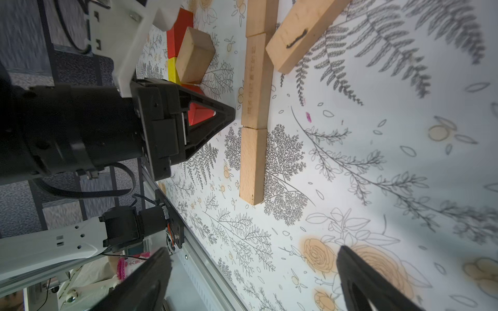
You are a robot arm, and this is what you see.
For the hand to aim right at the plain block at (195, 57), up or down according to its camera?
Up
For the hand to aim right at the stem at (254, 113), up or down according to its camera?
Up
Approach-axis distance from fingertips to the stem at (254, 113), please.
10.2 cm
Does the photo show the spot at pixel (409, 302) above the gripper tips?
No
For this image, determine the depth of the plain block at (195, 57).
22.0 cm
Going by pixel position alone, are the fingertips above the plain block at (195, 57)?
No
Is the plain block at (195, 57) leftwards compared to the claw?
Yes
